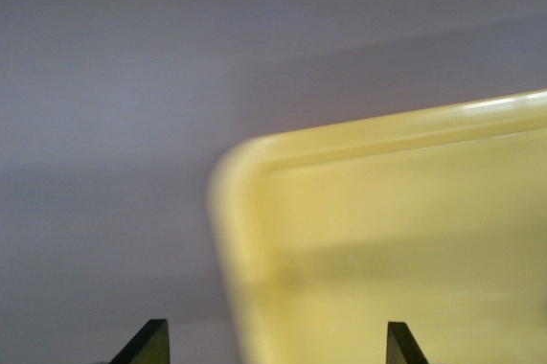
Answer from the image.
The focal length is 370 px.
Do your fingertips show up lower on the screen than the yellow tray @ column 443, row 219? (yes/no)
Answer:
Yes.
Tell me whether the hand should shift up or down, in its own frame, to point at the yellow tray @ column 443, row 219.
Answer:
In the tool frame, pointing straight at the yellow tray @ column 443, row 219 requires the gripper to move up.
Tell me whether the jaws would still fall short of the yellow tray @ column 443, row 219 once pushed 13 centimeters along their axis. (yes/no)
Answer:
no
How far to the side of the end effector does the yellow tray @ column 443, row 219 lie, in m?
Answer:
For the yellow tray @ column 443, row 219: 0.101 meters to the right.
